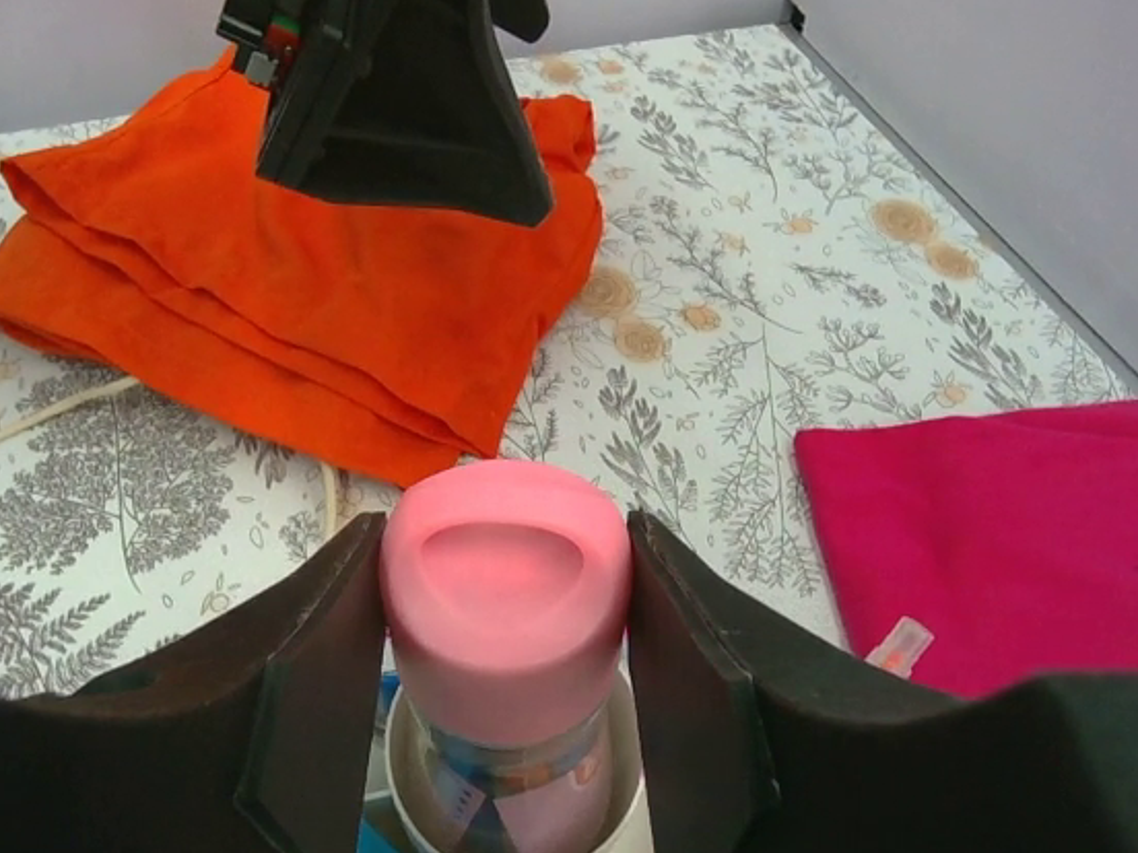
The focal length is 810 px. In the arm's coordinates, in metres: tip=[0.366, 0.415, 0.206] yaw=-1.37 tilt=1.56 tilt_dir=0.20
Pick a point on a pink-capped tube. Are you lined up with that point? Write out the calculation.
Pink-capped tube: pixel (506, 590)
Going straight down, the gripper lands at: (508, 533)
Error right in the picture ≈ 0.000 m
Error up in the picture ≈ -0.022 m
Picture right, in the arm's axes = (cos(yaw), sin(yaw)) = (cos(-1.37), sin(-1.37)) = (0.199, -0.980)
Picture up, in the arm's axes = (-sin(yaw), cos(yaw)) = (0.980, 0.199)
Move = error right × picture right + error up × picture up = 0.000 × (0.199, -0.980) + (-0.022) × (0.980, 0.199) = (-0.022, -0.004) m
Target = tip + move = (0.366, 0.415) + (-0.022, -0.004) = (0.344, 0.411) m
Length of the move = √((-0.022)² + (-0.004)²) = 0.022 m
Lined up (within 0.02 m)? 0.022 ≥ 0.02, so no
